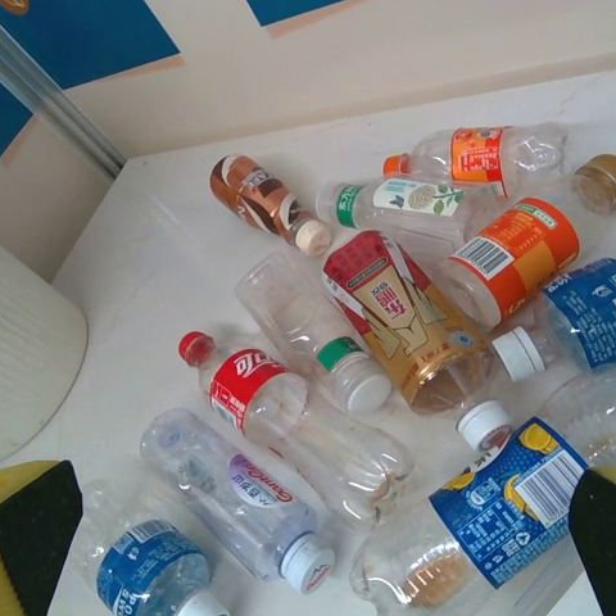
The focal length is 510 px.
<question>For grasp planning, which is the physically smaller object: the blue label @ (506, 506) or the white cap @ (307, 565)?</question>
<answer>white cap</answer>
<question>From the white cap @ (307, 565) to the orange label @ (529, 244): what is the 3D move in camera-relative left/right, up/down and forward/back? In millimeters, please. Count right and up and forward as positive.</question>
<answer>147, 199, 30</answer>
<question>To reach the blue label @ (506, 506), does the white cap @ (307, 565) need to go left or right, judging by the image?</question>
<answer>right</answer>
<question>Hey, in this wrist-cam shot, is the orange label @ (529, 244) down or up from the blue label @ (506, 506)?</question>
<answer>up</answer>
